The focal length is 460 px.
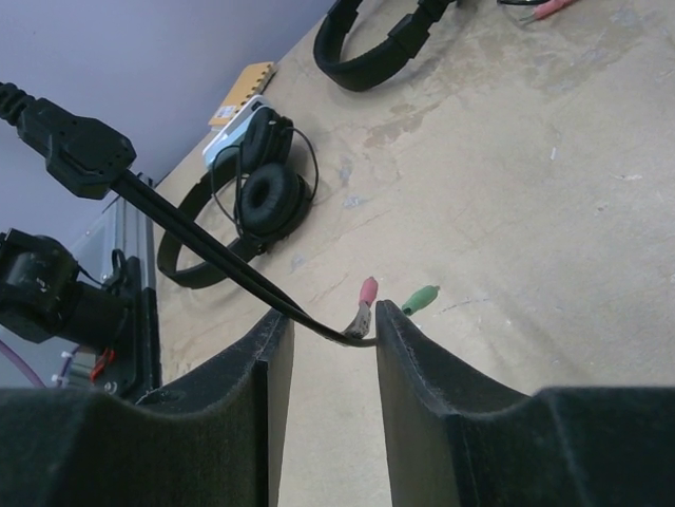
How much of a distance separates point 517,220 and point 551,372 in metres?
0.097

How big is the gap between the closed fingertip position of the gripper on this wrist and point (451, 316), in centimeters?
15.2

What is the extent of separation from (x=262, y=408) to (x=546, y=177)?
26.1 centimetres

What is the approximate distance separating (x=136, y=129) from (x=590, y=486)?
0.750m

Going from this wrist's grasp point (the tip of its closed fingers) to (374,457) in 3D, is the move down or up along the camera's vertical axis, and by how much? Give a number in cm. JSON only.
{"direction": "down", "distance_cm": 10.3}

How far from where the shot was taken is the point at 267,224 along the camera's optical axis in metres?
0.399

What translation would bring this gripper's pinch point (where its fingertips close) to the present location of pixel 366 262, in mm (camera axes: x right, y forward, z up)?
(23, 198, 11)

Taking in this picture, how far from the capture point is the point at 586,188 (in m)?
0.266

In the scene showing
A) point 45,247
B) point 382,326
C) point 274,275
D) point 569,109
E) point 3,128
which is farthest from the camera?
point 3,128

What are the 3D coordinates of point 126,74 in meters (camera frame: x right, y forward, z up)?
(-0.291, 0.630, 0.246)

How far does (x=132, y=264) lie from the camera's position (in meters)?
0.568

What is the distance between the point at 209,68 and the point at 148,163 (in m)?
0.178

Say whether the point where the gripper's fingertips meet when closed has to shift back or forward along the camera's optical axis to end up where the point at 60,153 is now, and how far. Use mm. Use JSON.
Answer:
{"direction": "back", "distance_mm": 47}

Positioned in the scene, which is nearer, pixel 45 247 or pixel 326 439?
pixel 326 439

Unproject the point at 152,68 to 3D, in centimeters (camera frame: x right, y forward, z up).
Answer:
(-25.7, 63.4, 25.6)

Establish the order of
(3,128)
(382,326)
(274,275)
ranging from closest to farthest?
1. (382,326)
2. (274,275)
3. (3,128)

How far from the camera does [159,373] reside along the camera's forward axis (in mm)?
451

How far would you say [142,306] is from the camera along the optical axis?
52.0 cm

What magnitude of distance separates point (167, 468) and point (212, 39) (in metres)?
0.686

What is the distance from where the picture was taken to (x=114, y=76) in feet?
2.056

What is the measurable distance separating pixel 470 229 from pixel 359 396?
0.131 m

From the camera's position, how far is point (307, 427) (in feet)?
1.011

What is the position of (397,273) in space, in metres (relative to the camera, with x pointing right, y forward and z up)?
(0.042, 0.323, -0.014)

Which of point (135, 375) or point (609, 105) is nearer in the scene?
point (609, 105)

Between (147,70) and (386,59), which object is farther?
(147,70)

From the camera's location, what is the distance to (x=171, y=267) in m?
0.471

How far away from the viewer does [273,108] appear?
561 mm
